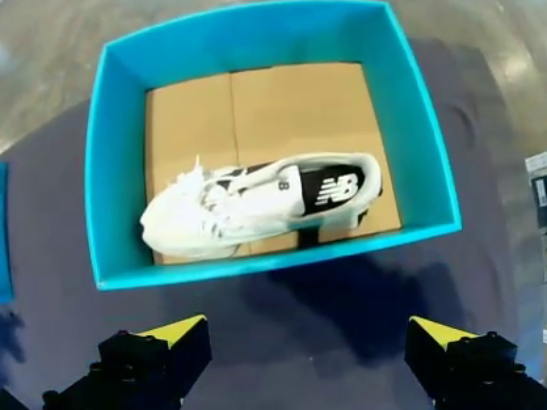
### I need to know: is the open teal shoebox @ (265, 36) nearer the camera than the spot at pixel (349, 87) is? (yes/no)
Yes.

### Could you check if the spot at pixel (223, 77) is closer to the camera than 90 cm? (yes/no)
Yes.

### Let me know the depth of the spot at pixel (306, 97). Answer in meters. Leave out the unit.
0.390

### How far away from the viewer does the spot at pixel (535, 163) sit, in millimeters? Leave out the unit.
698

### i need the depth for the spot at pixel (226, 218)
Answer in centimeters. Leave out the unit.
27.3

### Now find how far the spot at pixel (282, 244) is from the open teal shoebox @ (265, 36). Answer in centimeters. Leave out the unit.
28.4

